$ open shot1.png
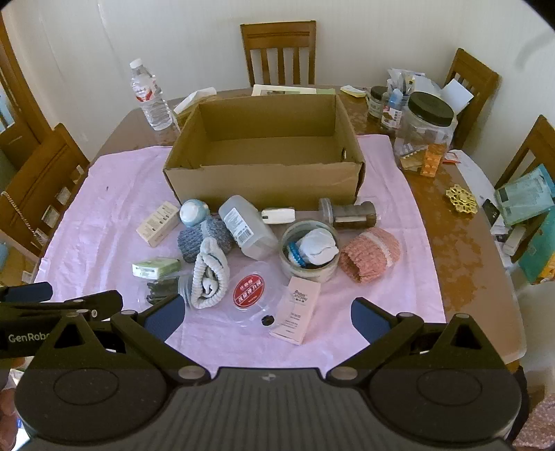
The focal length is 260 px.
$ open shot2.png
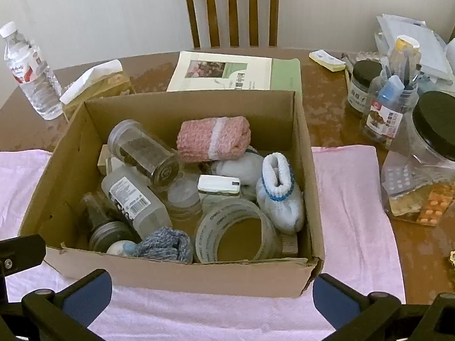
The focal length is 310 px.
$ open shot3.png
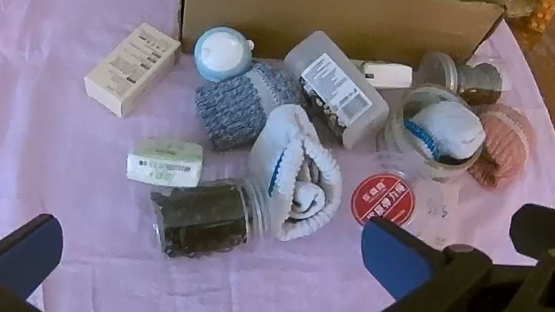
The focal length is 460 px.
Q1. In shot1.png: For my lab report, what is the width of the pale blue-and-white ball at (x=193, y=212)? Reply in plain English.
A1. Around 4.7 centimetres, I'd say.

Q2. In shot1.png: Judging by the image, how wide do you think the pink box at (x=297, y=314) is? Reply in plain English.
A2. It measures about 4.1 centimetres.

